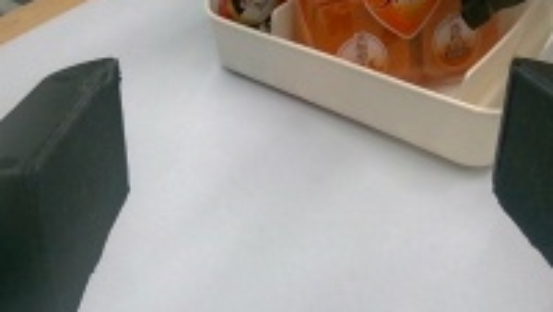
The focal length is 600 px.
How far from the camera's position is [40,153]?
0.076 metres

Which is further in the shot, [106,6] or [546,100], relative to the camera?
[106,6]

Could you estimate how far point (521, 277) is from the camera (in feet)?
1.014

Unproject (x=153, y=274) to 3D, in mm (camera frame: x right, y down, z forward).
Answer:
(-63, 61, 312)

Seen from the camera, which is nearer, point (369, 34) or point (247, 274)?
point (247, 274)

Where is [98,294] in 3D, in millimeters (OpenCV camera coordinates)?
(-89, 69, 304)

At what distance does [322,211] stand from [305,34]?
0.379 ft

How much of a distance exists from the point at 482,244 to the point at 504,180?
0.234 m

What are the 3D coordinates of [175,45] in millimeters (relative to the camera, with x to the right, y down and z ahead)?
(-80, -88, 472)

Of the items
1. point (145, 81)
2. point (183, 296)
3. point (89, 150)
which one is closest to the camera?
point (89, 150)

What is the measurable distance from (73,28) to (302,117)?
221 mm

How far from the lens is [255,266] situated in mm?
315

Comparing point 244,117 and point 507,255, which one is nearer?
point 507,255

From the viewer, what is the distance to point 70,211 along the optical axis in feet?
0.273

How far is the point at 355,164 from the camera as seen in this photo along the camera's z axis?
0.371m

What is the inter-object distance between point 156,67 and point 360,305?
9.66 inches

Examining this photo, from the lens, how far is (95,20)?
502mm

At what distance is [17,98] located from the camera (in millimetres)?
424

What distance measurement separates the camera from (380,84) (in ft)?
1.152

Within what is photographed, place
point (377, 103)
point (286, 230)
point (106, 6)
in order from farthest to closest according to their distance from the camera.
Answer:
point (106, 6)
point (377, 103)
point (286, 230)

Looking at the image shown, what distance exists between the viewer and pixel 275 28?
39.0 centimetres

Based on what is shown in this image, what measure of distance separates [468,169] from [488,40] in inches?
3.83

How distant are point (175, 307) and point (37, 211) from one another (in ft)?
0.772
